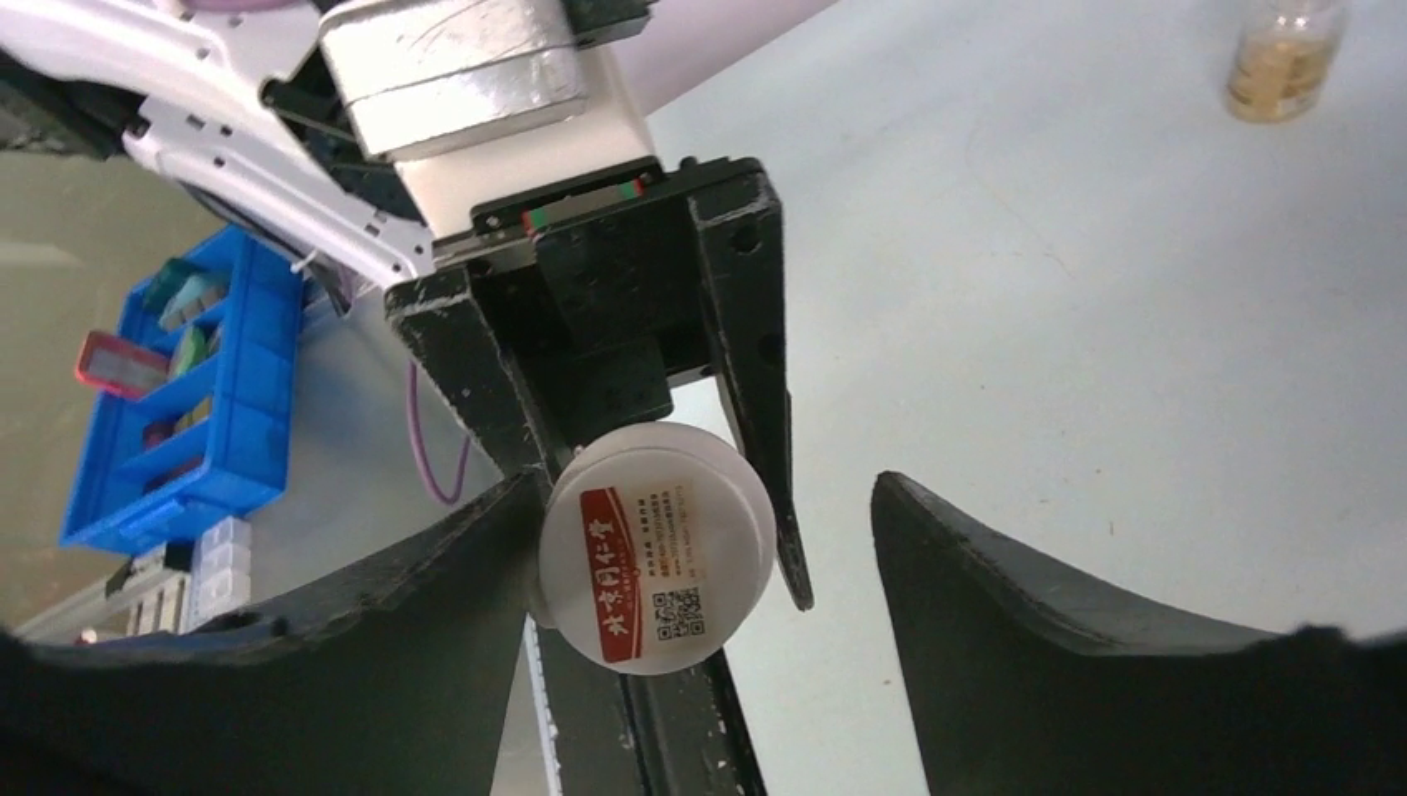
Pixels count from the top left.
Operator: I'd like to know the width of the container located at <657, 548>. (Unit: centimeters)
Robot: Approximately 4.5 cm.
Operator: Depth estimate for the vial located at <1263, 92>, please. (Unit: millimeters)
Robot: Approximately 448 mm.
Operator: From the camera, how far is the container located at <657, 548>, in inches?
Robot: Approximately 5.4 in.
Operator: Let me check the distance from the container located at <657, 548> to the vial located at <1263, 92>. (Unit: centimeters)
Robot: Approximately 52.7 cm.
